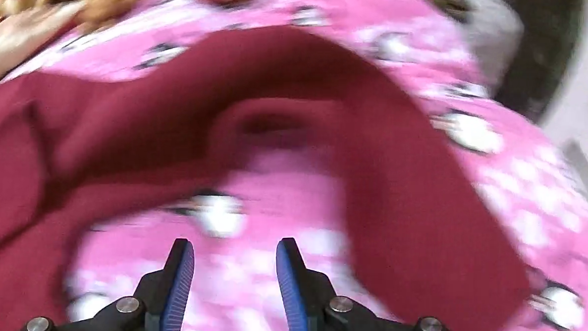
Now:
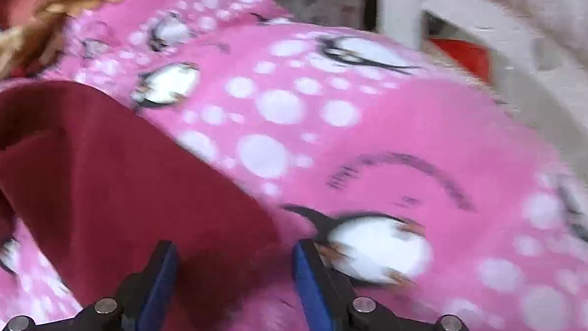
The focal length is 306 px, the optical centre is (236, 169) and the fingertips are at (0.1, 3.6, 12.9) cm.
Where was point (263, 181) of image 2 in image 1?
[526, 246]
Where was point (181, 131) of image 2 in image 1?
[480, 180]
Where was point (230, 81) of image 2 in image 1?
[518, 160]
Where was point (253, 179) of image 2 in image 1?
[523, 242]
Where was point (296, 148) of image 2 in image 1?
[549, 233]
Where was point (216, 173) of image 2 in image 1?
[496, 225]
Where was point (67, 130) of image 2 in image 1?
[367, 116]
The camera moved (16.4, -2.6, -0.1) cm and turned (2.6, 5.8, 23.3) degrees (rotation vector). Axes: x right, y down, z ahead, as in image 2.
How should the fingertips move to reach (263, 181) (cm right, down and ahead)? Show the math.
Match in image 1: (526, 246)
Lens distortion: too large to triangulate
Depth ~ 13.9 cm
Right of the camera = (x - centre x) * depth / focal length = (263 - 236) * 13.9 / 306 = 1.2 cm
Down from the camera = (y - centre y) * depth / focal length = (181 - 169) * 13.9 / 306 = 0.5 cm
From the fingertips = (right, down, depth) - fingertips = (1.2, 0.5, 13.9) - (0.1, 3.6, 12.9) = (1.1, -3.1, 1.0) cm
Would the fingertips close on that exact spot? no
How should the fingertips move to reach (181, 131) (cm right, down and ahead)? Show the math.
Match in image 1: (480, 180)
Lens distortion: too large to triangulate
Depth ~ 16.6 cm
Right of the camera = (x - centre x) * depth / focal length = (181 - 236) * 16.6 / 306 = -3.0 cm
Down from the camera = (y - centre y) * depth / focal length = (131 - 169) * 16.6 / 306 = -2.1 cm
From the fingertips = (right, down, depth) - fingertips = (-3.0, -2.1, 16.6) - (0.1, 3.6, 12.9) = (-3.1, -5.7, 3.7) cm
Would the fingertips close on that exact spot? no
